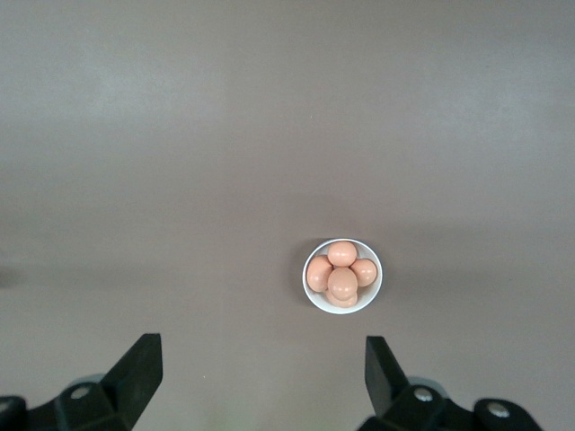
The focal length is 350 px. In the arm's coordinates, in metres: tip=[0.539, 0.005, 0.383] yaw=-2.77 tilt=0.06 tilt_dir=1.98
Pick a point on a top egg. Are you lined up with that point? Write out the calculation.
Top egg: at (342, 253)
Where the gripper would land: (279, 211)
Error right in the picture ≈ 0.090 m
Error up in the picture ≈ -0.055 m
Picture right, in the arm's axes = (cos(yaw), sin(yaw)) = (cos(-2.77), sin(-2.77)) = (-0.932, -0.363)
Picture up, in the arm's axes = (-sin(yaw), cos(yaw)) = (0.363, -0.932)
Move = error right × picture right + error up × picture up = 0.090 × (-0.932, -0.363) + (-0.055) × (0.363, -0.932) = (-0.104, 0.019) m
Goal = tip + move = (0.539, 0.005) + (-0.104, 0.019) = (0.435, 0.024) m
Length of the move = √((-0.104)² + 0.019²) = 0.106 m
Lined up (within 0.02 m)? 0.106 ≥ 0.02, so no
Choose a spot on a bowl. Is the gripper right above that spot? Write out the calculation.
Bowl: at (366, 294)
Where the gripper would land: (279, 211)
Error right in the picture ≈ 0.133 m
Error up in the picture ≈ -0.127 m
Picture right, in the arm's axes = (cos(yaw), sin(yaw)) = (cos(-2.77), sin(-2.77)) = (-0.932, -0.363)
Picture up, in the arm's axes = (-sin(yaw), cos(yaw)) = (0.363, -0.932)
Move = error right × picture right + error up × picture up = 0.133 × (-0.932, -0.363) + (-0.127) × (0.363, -0.932) = (-0.170, 0.070) m
Goal = tip + move = (0.539, 0.005) + (-0.170, 0.070) = (0.369, 0.075) m
Length of the move = √((-0.170)² + 0.070²) = 0.184 m
Lined up (within 0.02 m)? 0.184 ≥ 0.02, so no
